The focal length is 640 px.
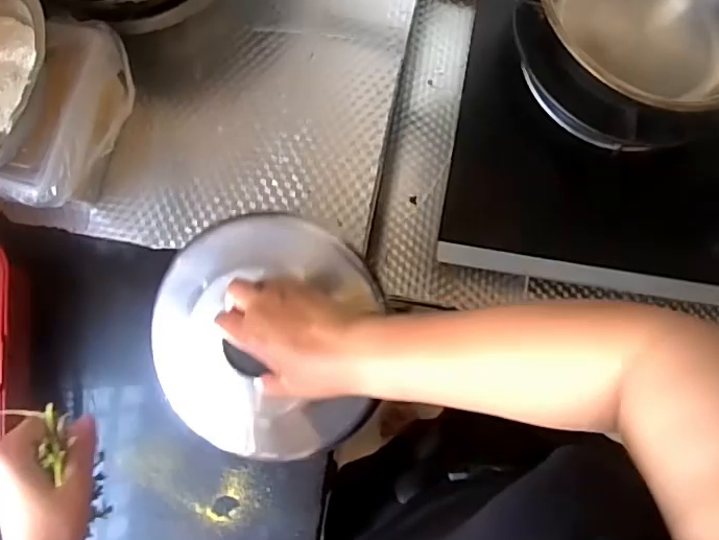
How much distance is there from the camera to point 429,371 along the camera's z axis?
1.317 feet

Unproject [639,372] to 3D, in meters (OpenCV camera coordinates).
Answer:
(0.144, 0.056, 0.309)

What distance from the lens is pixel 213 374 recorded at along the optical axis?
1.804 feet

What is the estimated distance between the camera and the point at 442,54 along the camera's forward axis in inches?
29.66

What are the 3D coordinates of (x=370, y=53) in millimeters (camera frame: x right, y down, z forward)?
(8, -217, 619)

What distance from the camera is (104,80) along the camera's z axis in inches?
21.29

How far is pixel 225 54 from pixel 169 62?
95mm

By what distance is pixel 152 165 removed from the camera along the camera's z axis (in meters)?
0.618

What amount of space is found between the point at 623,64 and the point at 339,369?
0.404 meters

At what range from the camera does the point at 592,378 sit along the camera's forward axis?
34.1cm

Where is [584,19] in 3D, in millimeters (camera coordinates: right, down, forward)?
(218, -246, 567)

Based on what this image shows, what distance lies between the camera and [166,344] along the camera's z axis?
544 millimetres

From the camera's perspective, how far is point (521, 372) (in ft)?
1.201

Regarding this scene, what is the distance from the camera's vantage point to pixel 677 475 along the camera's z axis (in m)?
0.241
